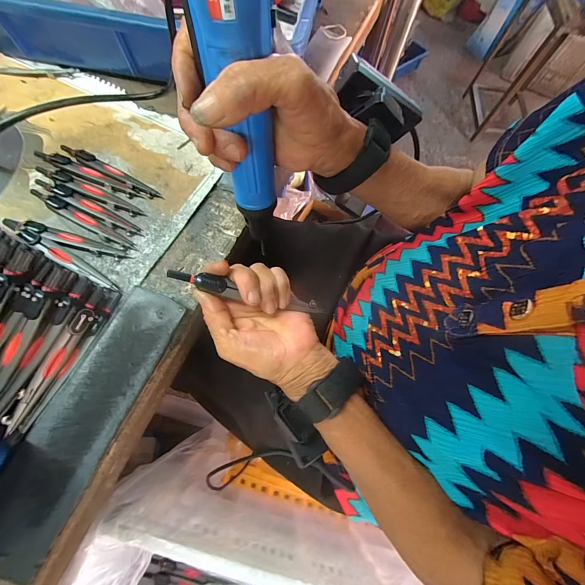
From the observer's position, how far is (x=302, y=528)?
1.431 ft

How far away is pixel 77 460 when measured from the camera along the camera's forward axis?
0.216 metres

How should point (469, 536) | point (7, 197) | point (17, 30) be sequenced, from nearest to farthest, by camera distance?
point (469, 536) < point (7, 197) < point (17, 30)

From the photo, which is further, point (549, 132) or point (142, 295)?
point (142, 295)

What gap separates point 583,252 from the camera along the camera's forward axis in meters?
0.136

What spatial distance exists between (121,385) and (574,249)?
12.26 inches

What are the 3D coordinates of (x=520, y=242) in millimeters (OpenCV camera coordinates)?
(139, -30, 174)

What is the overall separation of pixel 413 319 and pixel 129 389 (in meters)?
0.240

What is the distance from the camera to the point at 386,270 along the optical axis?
269 millimetres

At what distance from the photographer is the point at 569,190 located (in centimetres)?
16.3

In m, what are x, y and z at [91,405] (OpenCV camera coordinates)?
(-0.162, 0.091, 0.230)

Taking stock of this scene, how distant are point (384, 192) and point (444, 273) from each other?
0.090 metres

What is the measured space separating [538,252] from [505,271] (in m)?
0.020

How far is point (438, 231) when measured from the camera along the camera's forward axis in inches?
10.42

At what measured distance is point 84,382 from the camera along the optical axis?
0.235 metres

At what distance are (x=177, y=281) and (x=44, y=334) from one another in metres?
0.110

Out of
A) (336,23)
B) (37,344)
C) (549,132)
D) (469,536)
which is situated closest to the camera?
(549,132)

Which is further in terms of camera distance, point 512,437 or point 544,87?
point 544,87

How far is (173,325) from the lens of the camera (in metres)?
0.259

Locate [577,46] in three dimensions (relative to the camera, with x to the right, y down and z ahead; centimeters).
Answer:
(118.5, -102.1, 118.7)

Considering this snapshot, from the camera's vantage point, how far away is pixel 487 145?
1216mm

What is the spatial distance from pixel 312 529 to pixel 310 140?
531 millimetres

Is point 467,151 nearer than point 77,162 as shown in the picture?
No
